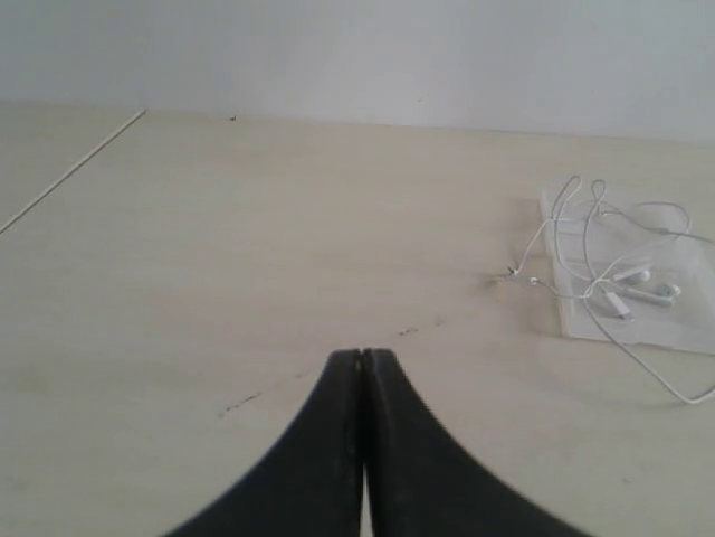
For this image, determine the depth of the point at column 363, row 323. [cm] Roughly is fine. 39 centimeters.
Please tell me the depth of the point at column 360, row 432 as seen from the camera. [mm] 95 millimeters.
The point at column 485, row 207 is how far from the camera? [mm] 523 millimeters.
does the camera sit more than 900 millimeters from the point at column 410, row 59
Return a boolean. False
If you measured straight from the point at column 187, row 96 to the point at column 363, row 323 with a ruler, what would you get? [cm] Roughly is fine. 45 centimeters.
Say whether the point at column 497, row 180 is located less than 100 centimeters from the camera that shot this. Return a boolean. True
